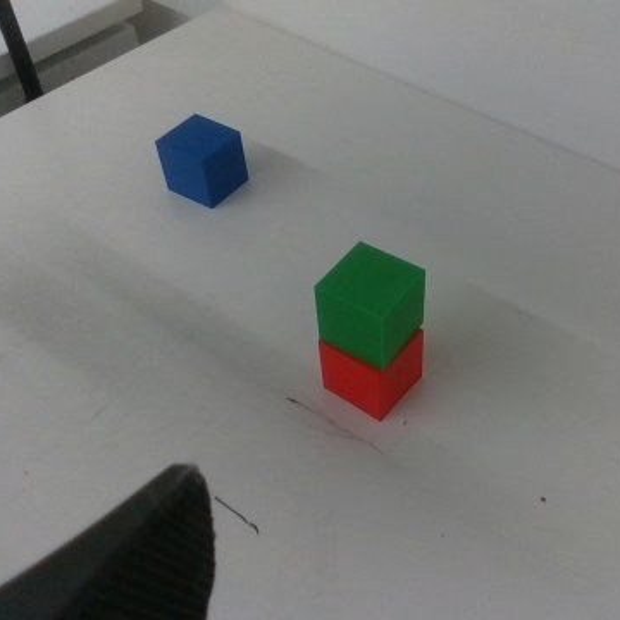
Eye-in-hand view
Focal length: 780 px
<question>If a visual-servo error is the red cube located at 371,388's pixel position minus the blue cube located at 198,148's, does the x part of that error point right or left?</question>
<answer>Right</answer>
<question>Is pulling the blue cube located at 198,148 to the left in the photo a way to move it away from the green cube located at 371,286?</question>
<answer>Yes</answer>
